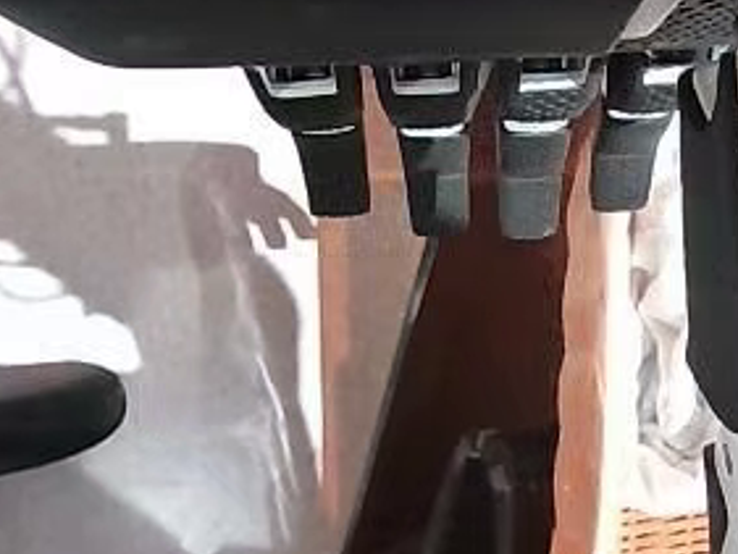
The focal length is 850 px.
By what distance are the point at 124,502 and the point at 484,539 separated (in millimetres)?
291

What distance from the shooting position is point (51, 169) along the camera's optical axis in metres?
0.581

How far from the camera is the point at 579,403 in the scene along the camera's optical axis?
0.294 meters

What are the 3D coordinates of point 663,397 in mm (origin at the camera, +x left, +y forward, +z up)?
(-98, 270, -40)

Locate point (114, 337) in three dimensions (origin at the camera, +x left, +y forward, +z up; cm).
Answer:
(16.5, 59.1, -4.0)

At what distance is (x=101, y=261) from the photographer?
0.590m

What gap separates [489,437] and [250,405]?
1.015 ft

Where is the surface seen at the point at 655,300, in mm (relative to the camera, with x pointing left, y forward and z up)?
(-95, 269, -8)

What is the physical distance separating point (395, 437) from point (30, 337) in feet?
0.836

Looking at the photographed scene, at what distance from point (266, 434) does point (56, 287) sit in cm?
17.2

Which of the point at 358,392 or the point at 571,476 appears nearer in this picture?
the point at 571,476

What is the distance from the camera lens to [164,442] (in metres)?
0.600

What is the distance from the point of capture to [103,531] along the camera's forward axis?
58.6 cm

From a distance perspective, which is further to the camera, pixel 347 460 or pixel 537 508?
pixel 347 460

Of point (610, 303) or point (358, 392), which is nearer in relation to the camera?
point (610, 303)

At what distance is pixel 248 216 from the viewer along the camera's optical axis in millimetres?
627

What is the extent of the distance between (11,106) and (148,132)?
0.267 ft

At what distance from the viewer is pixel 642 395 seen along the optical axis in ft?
0.898

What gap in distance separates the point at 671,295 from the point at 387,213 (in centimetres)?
41.1

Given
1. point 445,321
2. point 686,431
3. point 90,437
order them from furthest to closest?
point 90,437, point 445,321, point 686,431

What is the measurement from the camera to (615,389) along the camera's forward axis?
27.1 cm

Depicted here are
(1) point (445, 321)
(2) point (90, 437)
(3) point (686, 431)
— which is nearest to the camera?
(3) point (686, 431)

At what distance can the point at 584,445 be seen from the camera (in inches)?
11.34
